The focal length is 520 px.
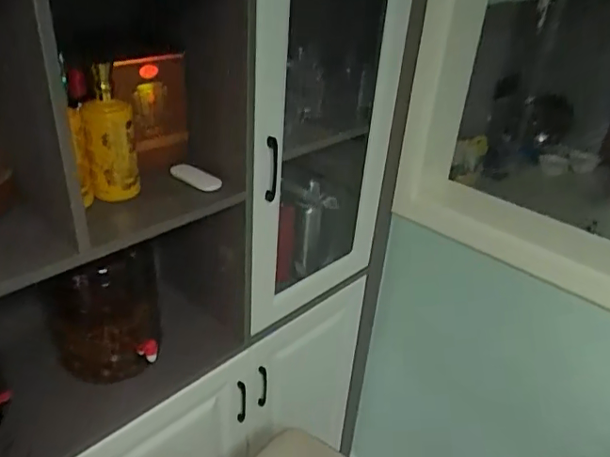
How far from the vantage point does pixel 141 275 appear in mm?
925

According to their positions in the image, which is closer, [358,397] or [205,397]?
[205,397]

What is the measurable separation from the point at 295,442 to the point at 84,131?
2.204 ft

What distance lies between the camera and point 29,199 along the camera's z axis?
0.699m

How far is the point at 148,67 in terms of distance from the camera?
0.794 metres

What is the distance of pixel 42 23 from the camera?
55.7 centimetres

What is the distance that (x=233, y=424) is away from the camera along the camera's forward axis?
1.139 metres

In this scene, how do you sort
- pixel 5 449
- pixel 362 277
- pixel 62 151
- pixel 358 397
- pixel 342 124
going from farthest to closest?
pixel 358 397, pixel 362 277, pixel 342 124, pixel 5 449, pixel 62 151

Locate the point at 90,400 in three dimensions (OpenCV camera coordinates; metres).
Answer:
(-0.365, 0.293, 0.893)

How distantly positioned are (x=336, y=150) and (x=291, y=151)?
0.328 ft

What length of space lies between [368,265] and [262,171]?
0.558 metres

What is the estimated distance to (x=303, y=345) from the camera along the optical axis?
121.8cm

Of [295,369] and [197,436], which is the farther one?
[295,369]

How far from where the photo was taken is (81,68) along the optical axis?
749 mm

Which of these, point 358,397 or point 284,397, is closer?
point 284,397

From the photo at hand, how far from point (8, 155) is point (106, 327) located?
33.0cm

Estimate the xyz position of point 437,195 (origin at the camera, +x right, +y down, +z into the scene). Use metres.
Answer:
(0.313, -0.079, 1.240)

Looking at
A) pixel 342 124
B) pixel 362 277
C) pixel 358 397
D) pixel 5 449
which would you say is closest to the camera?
pixel 5 449

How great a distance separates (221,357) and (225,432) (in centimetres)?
18.8

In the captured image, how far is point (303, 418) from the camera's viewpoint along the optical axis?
1.287 metres

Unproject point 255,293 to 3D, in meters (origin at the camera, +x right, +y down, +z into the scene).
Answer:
(-0.100, 0.133, 1.061)

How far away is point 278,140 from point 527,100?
1597mm

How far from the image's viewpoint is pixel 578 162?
215.2 cm
